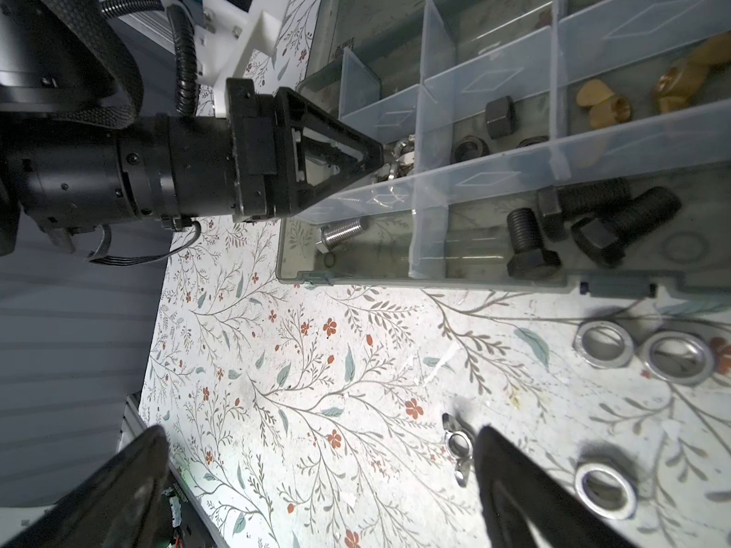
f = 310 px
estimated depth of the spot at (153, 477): 7.5cm
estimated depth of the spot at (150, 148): 14.6cm
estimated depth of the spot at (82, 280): 52.3cm
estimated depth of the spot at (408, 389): 25.4cm
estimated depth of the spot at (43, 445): 50.6cm
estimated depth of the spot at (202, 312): 46.2cm
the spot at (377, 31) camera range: 32.2cm
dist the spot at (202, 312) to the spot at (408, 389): 36.2cm
